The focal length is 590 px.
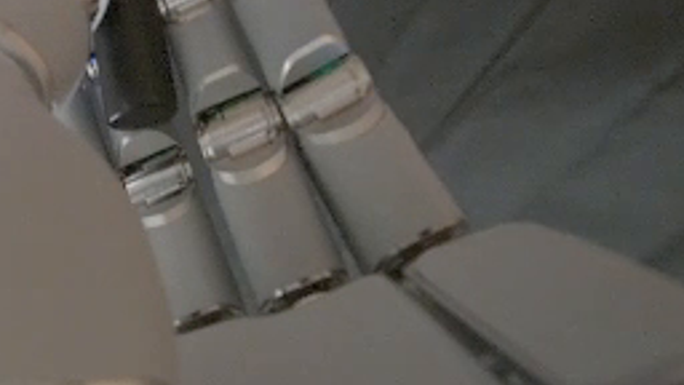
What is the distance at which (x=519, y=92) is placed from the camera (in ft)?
2.021

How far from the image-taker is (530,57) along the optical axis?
609mm

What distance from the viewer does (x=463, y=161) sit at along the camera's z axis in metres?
0.645

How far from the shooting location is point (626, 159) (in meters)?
0.591

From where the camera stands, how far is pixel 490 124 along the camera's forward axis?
63.1 centimetres

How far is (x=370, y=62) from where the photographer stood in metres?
0.670

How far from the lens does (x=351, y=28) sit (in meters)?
0.673

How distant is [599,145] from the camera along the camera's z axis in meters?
0.597

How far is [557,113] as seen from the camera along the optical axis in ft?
1.988
